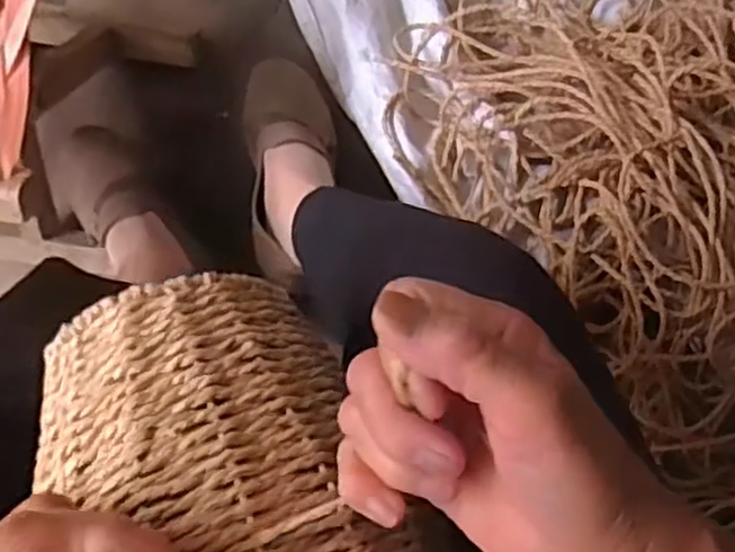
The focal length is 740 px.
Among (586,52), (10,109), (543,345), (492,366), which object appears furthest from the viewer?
(586,52)

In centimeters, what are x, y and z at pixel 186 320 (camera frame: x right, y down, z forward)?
(-7.7, 2.1, 35.9)

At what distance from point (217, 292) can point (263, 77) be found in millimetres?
466

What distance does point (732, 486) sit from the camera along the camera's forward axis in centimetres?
68.1

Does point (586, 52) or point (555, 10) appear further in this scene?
point (555, 10)

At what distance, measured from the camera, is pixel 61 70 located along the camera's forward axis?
2.735 feet

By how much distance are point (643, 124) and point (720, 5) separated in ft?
0.648

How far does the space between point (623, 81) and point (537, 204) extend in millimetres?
145

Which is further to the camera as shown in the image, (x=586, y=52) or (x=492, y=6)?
(x=492, y=6)

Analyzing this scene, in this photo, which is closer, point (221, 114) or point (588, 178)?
point (588, 178)

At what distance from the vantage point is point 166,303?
1.203 feet

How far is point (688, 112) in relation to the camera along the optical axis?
730 millimetres

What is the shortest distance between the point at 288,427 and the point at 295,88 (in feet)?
1.759

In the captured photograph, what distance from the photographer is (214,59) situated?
893 mm

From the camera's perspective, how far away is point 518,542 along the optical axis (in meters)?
0.245

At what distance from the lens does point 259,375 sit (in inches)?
13.39

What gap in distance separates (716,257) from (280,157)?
0.420 metres

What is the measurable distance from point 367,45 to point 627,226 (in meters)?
0.328

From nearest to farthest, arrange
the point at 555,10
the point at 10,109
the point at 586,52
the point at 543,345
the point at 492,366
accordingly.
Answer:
the point at 492,366 < the point at 543,345 < the point at 10,109 < the point at 586,52 < the point at 555,10

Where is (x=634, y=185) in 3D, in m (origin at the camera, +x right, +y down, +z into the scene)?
(0.257, -0.090, 0.691)

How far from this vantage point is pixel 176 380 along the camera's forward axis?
13.15 inches

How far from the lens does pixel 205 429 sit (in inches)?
12.36

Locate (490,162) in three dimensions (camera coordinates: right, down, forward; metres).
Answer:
(0.121, -0.110, 0.727)
